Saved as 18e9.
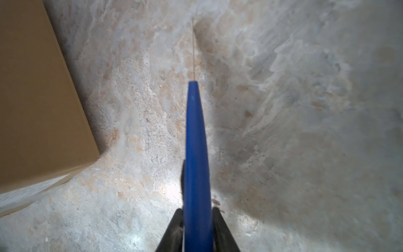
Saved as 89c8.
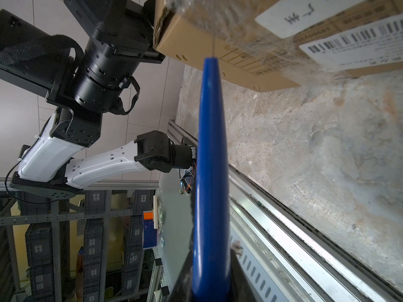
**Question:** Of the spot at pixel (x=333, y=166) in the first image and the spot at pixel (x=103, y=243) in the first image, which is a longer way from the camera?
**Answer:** The spot at pixel (x=103, y=243) in the first image is more distant.

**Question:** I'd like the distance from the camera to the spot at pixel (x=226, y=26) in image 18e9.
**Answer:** Estimated at 10.1 cm.

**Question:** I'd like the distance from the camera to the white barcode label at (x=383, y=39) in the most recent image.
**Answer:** About 11.0 cm from the camera.

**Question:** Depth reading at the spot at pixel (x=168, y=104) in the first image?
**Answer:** It's roughly 12.5 cm from the lens.

